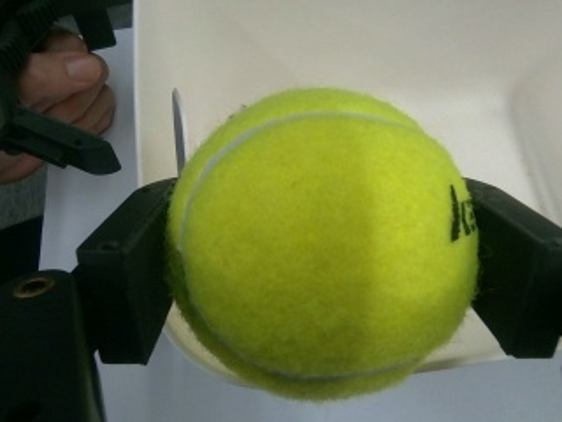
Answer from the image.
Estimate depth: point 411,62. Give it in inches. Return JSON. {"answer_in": 10.7}
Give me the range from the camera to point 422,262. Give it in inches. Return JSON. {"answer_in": 2.9}
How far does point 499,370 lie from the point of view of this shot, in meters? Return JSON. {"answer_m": 0.233}
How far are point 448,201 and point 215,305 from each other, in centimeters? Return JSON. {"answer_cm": 5.2}
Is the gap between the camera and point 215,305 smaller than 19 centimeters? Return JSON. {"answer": true}
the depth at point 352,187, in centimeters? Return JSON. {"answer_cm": 7.3}
